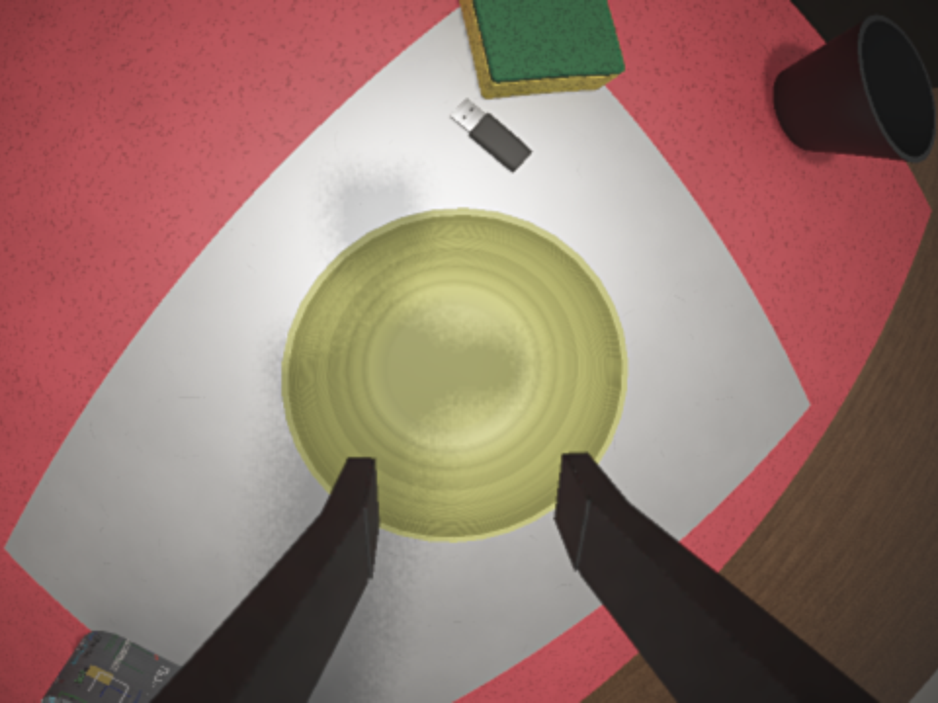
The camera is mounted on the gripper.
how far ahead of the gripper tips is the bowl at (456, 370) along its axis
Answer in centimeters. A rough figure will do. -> 13 centimeters
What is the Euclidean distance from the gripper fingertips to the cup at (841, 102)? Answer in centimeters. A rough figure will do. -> 25 centimeters
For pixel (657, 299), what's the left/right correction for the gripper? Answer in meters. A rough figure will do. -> Right 0.11 meters
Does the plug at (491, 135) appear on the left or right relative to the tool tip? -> Right
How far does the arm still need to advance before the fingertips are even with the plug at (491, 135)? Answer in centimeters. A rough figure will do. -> 13 centimeters
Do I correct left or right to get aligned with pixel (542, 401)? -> Right
